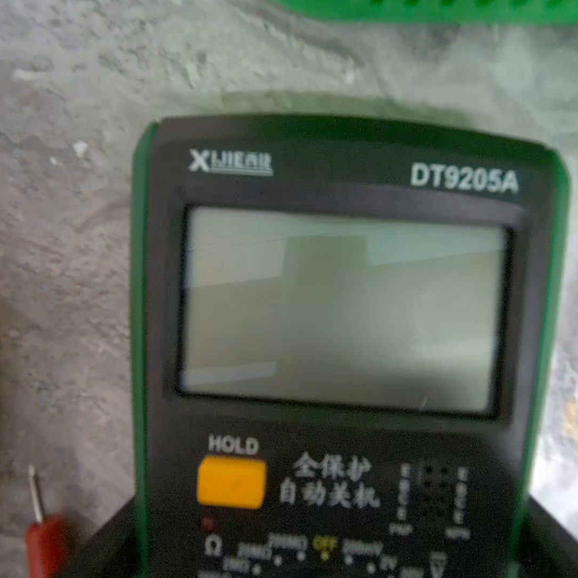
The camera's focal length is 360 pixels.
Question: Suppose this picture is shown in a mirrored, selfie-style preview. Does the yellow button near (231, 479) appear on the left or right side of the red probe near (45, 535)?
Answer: left

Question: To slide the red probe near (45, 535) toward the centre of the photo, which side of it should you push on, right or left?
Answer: left

